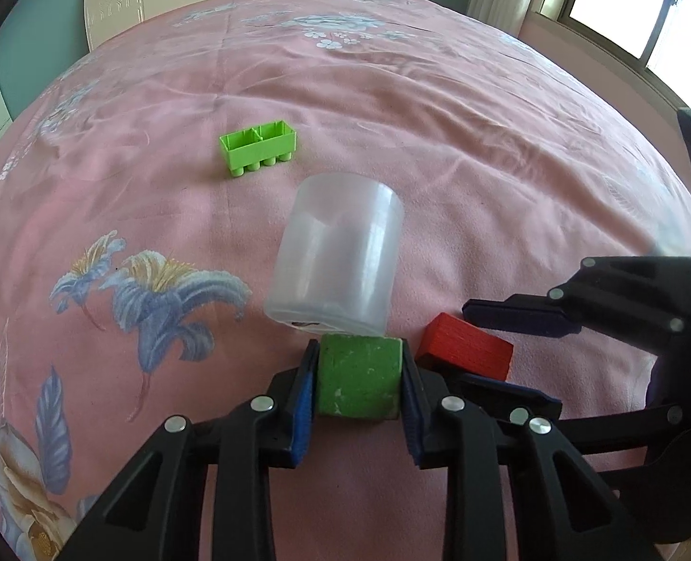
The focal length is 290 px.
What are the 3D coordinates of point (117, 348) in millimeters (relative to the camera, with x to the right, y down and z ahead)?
(-109, 32, 105)

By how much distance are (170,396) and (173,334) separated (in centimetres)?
2.7

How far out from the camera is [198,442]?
6.3 cm

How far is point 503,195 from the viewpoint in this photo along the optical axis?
0.171m

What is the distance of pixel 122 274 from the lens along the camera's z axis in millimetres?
122

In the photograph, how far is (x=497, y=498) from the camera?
41mm

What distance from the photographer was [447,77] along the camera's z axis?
255 millimetres

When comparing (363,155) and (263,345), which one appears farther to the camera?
(363,155)

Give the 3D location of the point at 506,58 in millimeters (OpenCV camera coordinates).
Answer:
(307, -435, 380)

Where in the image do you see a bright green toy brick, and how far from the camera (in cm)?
(259, 147), 15.4 cm

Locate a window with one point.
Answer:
(644, 3)

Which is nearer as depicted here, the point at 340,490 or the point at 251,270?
the point at 340,490

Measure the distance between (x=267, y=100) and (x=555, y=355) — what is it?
0.949 feet

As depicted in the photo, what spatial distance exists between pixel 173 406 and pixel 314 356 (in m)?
0.067

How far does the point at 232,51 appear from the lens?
297mm

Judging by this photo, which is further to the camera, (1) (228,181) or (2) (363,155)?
(2) (363,155)

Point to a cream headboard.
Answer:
(118, 3)

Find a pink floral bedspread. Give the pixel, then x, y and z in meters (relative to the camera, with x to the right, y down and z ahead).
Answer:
(452,150), at (0.079, -0.096, 0.191)

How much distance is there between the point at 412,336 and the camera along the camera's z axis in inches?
4.86

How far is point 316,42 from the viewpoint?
0.313 meters

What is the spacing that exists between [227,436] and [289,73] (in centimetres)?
31.9

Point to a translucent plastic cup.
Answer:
[336, 256]

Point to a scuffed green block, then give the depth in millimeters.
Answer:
(359, 375), 94 millimeters
